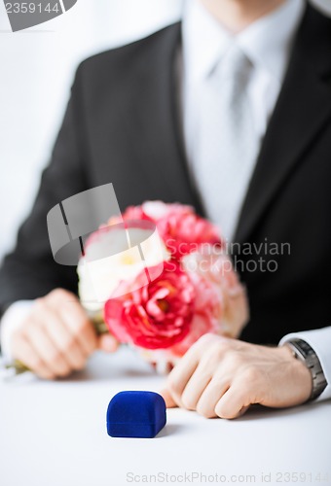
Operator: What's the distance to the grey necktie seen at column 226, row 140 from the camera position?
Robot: about 139.3 cm
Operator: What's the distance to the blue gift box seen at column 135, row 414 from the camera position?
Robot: about 100.8 cm
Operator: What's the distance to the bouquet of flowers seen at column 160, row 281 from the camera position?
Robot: about 110.0 cm
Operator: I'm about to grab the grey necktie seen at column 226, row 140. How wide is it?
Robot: about 8.1 cm
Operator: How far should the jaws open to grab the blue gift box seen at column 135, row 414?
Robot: about 4.4 cm
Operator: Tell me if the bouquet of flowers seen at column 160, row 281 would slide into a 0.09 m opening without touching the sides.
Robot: no
